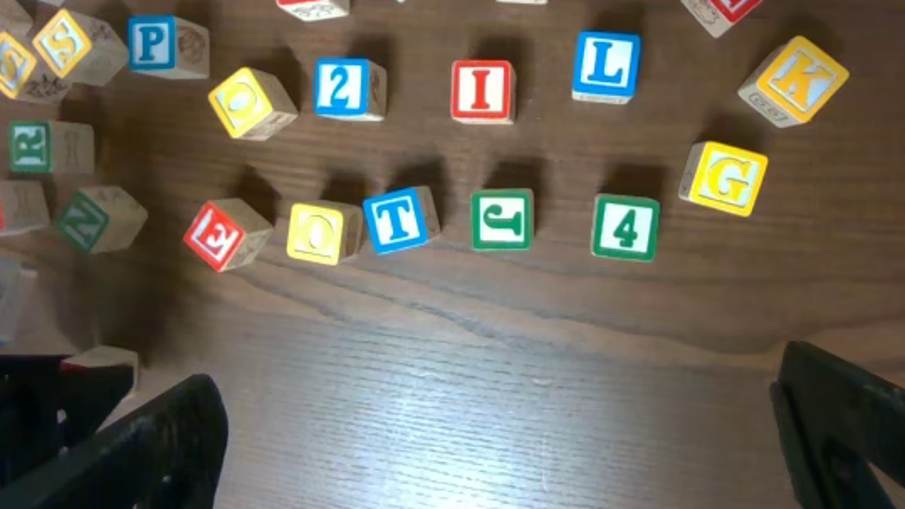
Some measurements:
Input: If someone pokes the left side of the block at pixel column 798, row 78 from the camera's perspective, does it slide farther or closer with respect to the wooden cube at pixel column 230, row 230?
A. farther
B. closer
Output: A.
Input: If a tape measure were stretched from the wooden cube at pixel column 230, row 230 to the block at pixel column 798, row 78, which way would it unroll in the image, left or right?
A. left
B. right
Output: B.
